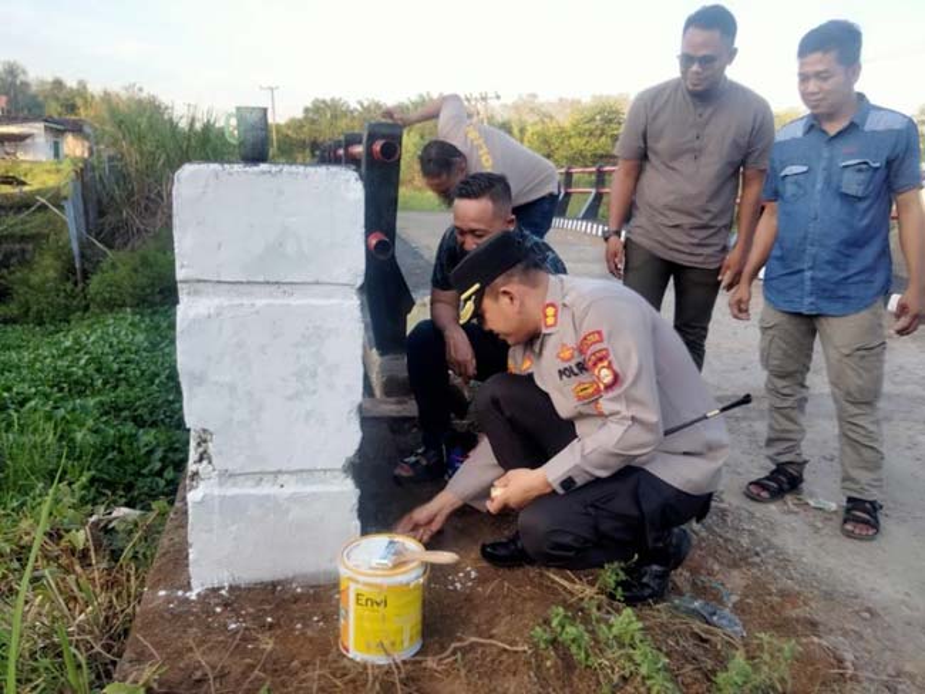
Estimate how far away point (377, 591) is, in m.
1.835
